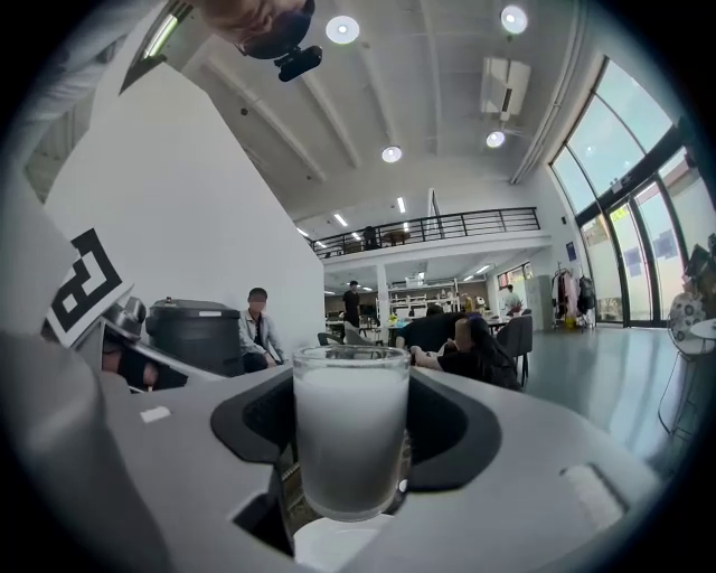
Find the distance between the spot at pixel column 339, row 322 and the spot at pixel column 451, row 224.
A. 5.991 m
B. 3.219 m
A. 5.991 m
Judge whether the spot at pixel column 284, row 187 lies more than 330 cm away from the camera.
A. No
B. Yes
B. Yes
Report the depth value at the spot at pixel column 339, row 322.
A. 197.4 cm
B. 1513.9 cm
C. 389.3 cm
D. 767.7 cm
D. 767.7 cm
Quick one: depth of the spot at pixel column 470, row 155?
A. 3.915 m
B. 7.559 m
A. 3.915 m
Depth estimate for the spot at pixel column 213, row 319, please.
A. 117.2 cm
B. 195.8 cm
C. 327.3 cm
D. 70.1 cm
D. 70.1 cm
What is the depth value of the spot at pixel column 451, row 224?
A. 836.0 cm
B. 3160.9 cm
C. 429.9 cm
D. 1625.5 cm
C. 429.9 cm
